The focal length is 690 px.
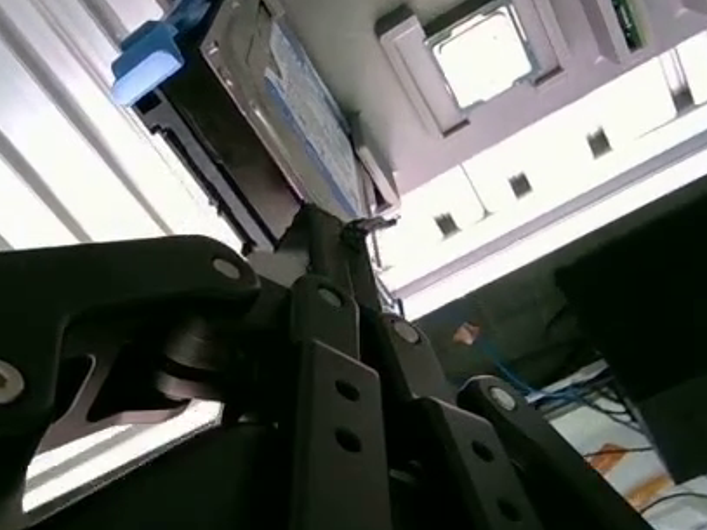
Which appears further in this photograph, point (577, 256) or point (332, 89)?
point (577, 256)

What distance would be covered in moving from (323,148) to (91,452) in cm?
29.8

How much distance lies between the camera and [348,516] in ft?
0.232

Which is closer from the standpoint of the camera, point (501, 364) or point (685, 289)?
point (685, 289)

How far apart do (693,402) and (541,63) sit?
90.9 cm

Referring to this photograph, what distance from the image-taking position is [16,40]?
0.292 m

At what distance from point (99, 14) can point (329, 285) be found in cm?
22.9

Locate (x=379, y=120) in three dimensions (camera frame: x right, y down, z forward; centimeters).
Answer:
(1.1, -6.5, 31.6)

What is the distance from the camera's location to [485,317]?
1392mm

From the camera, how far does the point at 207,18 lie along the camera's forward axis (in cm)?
17.2

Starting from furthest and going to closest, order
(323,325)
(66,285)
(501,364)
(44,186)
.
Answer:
1. (501,364)
2. (44,186)
3. (323,325)
4. (66,285)

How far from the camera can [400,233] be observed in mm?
356

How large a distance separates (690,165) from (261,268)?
28.7 centimetres

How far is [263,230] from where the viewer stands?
0.577 feet

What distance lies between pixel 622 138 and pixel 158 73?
25.8 cm

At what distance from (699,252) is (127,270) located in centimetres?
125.0

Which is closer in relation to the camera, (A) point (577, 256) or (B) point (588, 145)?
(B) point (588, 145)

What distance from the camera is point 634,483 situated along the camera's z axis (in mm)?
1489

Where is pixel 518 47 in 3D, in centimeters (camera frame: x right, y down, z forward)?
(6.7, -8.9, 29.5)

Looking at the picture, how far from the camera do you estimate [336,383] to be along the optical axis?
9.2 centimetres

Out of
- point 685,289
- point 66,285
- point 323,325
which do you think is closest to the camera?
point 66,285

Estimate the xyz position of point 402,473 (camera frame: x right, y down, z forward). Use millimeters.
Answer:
(7, 29, 95)

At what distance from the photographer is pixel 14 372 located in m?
0.071
